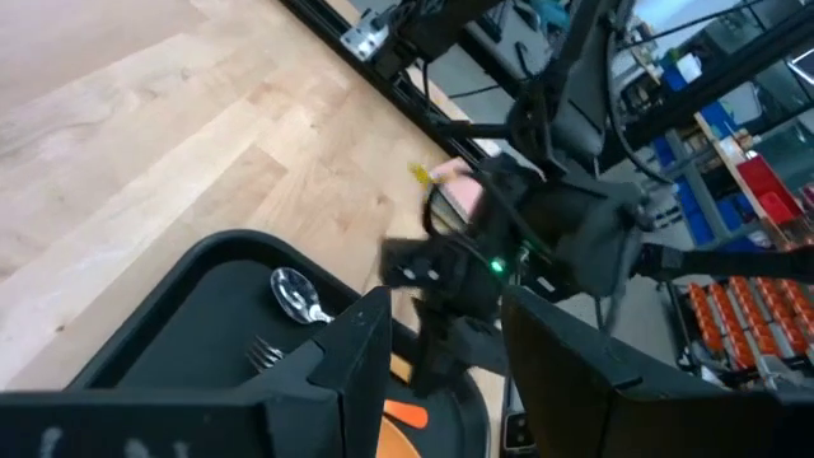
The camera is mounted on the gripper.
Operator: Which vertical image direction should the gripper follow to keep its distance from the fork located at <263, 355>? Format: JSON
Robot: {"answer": "up"}
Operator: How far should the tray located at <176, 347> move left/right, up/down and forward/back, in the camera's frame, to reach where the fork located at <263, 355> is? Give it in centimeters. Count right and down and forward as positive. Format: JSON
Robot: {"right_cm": 5.3, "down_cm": 1.7, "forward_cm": 4.0}
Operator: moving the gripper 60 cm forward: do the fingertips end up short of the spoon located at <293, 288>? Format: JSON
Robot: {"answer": false}
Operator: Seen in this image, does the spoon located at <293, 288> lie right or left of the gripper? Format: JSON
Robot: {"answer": "left"}
